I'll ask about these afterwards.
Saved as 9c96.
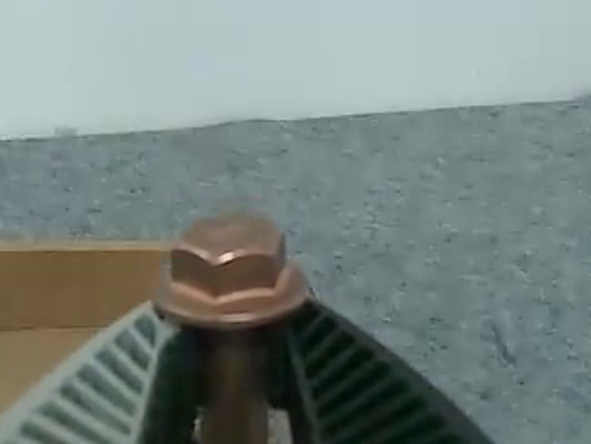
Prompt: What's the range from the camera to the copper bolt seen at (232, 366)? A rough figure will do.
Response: The range from the camera to the copper bolt seen at (232, 366) is 0.11 m.

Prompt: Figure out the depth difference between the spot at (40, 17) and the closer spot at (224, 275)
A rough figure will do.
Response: The spot at (40, 17) is farther from the camera than the spot at (224, 275) by 0.35 m.

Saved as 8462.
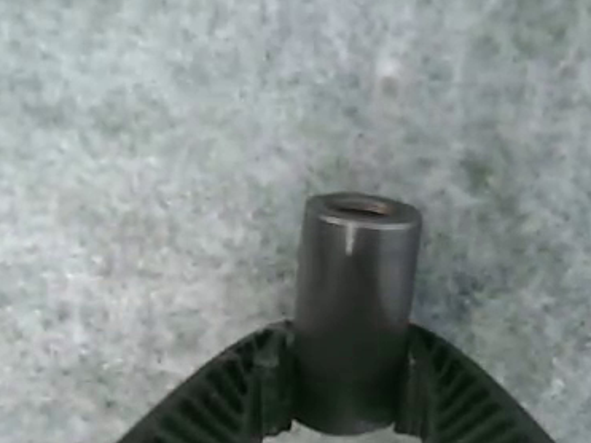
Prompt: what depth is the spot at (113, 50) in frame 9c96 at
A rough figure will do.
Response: The spot at (113, 50) in frame 9c96 lies at roughly 0.49 m from the camera.

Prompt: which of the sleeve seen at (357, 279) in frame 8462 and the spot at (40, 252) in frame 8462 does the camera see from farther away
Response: Between the sleeve seen at (357, 279) in frame 8462 and the spot at (40, 252) in frame 8462, the object deeper in the scene is the spot at (40, 252) in frame 8462.

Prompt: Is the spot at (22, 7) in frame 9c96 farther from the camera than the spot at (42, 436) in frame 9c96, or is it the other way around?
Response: As for the spot at (22, 7) in frame 9c96 and the spot at (42, 436) in frame 9c96, the farther away is the spot at (22, 7) in frame 9c96.

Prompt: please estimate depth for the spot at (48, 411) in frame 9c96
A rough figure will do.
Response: The spot at (48, 411) in frame 9c96 has a depth from the camera of 0.09 m.

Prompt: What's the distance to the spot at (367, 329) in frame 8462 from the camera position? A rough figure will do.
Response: The spot at (367, 329) in frame 8462 is at a depth of 0.11 m.

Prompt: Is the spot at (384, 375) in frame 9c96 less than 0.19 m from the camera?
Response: yes

